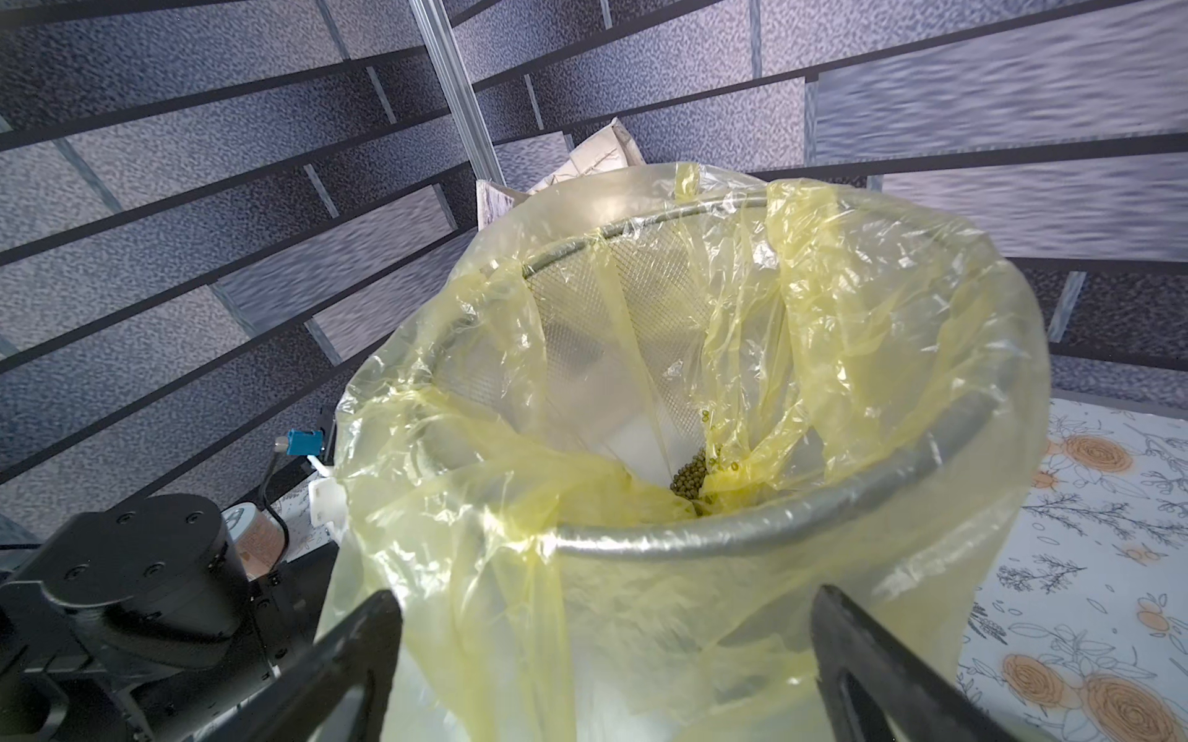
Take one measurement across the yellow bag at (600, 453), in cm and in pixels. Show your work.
Actual size ≈ 20.6 cm
Endpoints: (337, 445), (1033, 468)
Apparent size = sqrt((1033 - 337)^2 + (468 - 445)^2) = 696 px
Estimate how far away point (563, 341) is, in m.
0.28
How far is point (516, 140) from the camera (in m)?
0.73
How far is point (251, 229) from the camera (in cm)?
56.7
